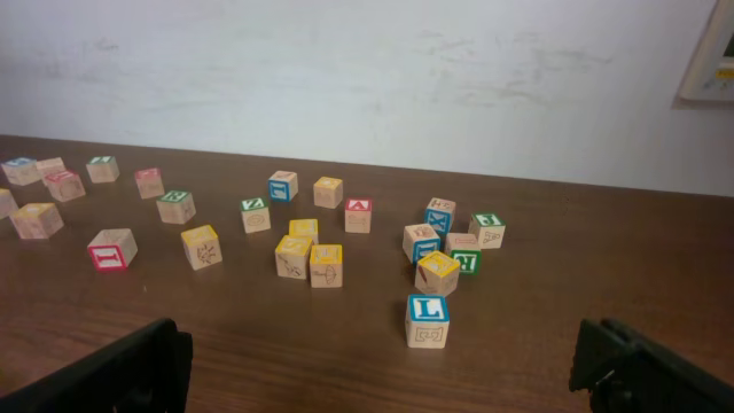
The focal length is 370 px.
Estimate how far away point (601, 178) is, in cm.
58.6
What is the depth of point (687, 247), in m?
0.45
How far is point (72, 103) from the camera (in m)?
0.67
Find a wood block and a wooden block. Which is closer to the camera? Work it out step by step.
Wood block: pixel (177, 210), depth ≈ 45.3 cm
Wooden block: pixel (200, 239), depth ≈ 38.0 cm
Comparison: 38.0 < 45.3
Answer: wooden block
